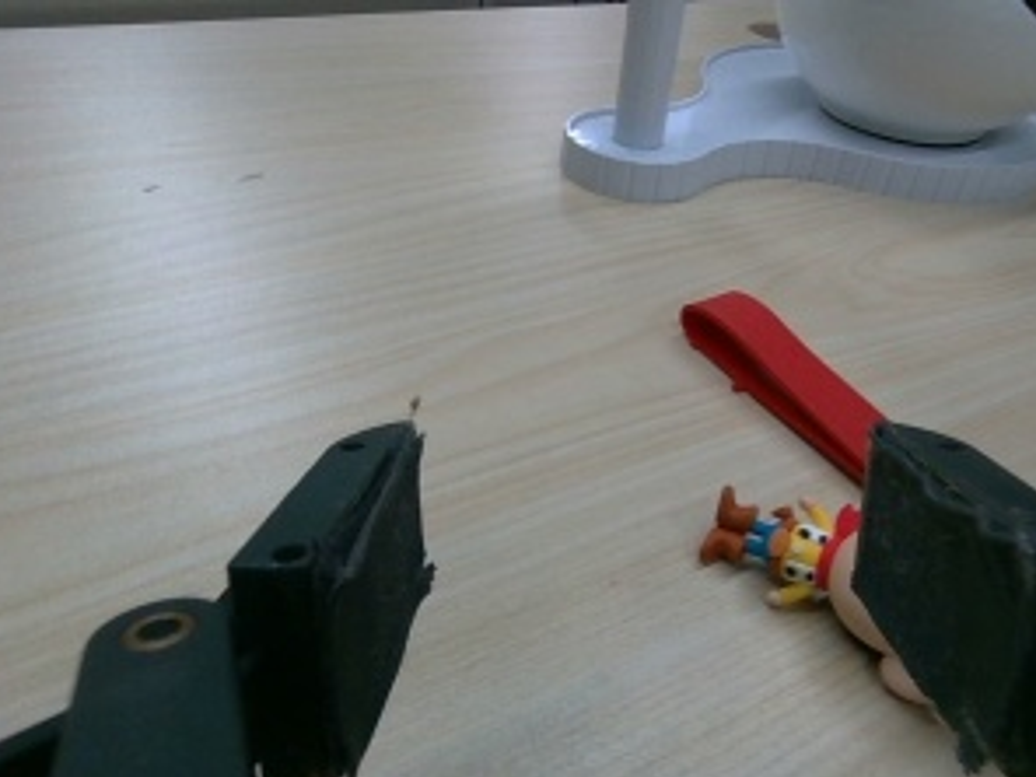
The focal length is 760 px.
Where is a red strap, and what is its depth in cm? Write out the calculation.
Location: (736, 334)
Edges: (765, 404), (810, 355)
Span in pixels = sqrt((810 - 765)^2 + (404 - 355)^2) = 67 px
Actual span: about 1.7 cm
Depth = focal length * actual span / span in pixels = 760 * 1.7 / 67 = 19.3 cm
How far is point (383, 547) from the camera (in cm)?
8.1
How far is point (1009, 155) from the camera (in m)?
0.319
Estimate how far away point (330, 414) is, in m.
0.180
